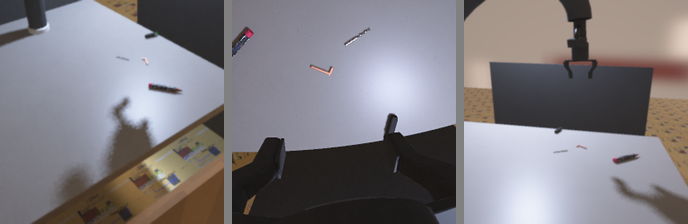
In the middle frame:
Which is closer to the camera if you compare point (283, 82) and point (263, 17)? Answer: point (263, 17)
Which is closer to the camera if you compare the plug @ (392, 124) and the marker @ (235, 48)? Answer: marker
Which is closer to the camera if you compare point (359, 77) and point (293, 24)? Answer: point (293, 24)
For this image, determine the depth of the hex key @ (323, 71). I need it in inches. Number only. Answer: 13.9
